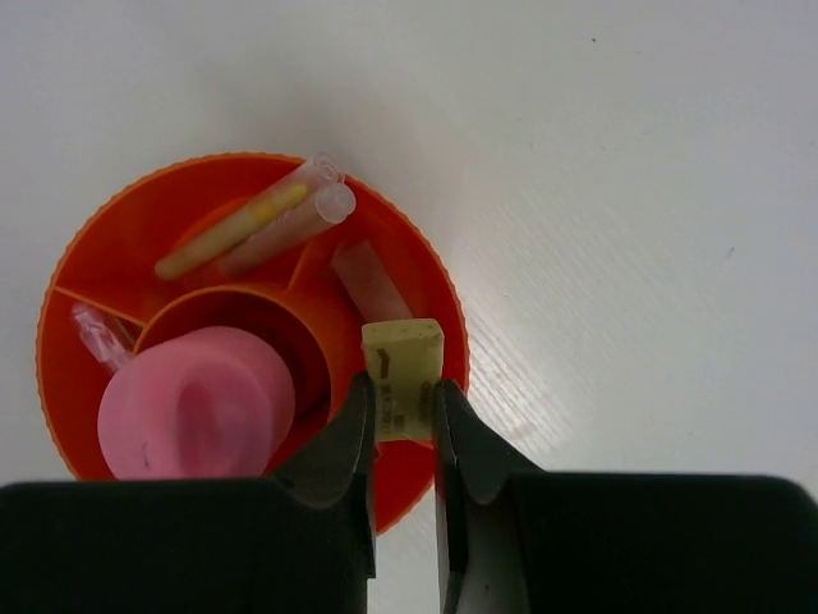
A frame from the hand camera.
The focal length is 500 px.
Taking the small beige rectangular eraser as the fixed target, in which direction, right or left, must the round orange plastic organiser at pixel (90,243) travel within the frame? Answer: Right
Which way in the image, up or down, should the robot move the small beige rectangular eraser to put it at the round orange plastic organiser at pixel (90,243)? Answer: Up
Is a finger opening of 3 centimeters too small for the small beige rectangular eraser? Answer: No
